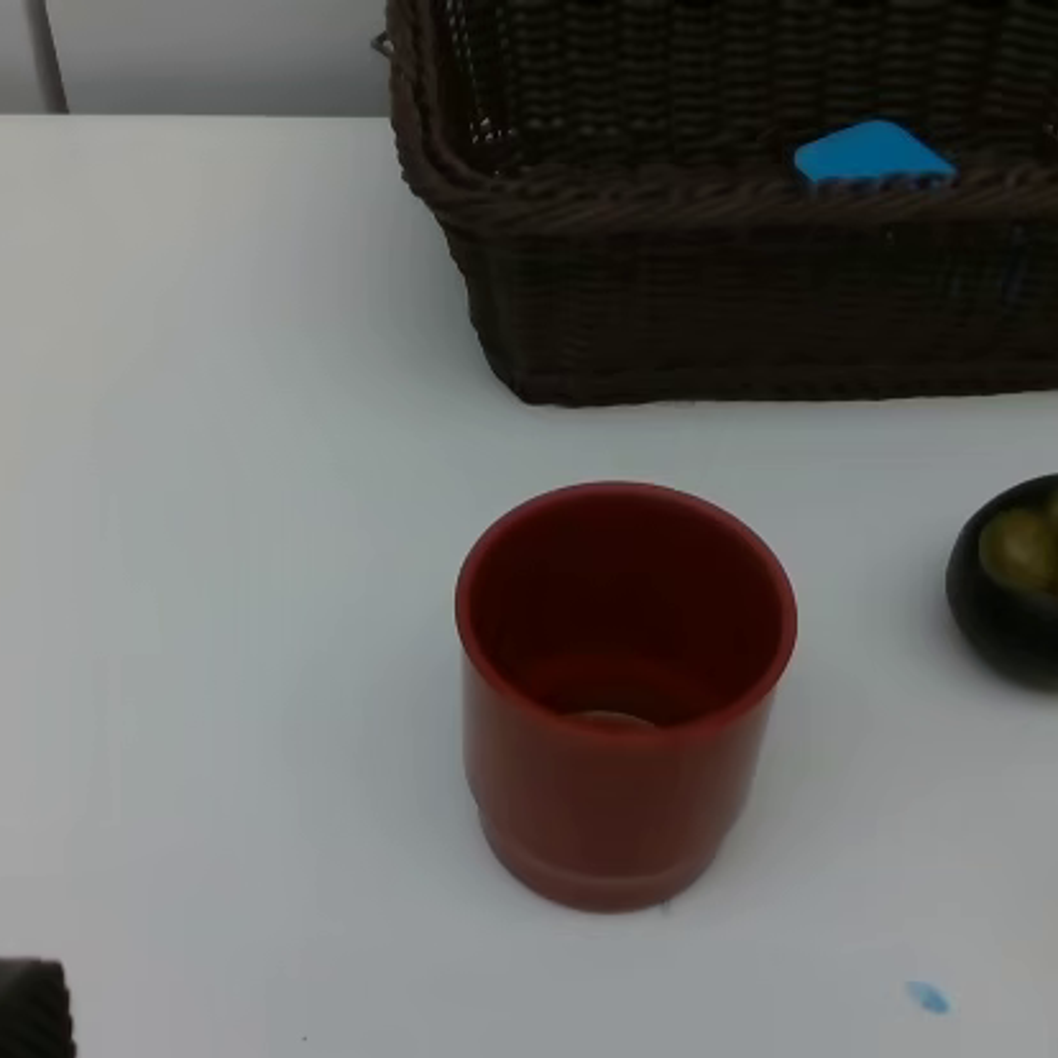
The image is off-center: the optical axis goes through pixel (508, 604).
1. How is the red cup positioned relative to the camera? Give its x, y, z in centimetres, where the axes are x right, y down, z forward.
(3.1, 0.2, 41.6)
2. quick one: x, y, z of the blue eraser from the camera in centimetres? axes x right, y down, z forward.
(13.5, -17.2, 59.4)
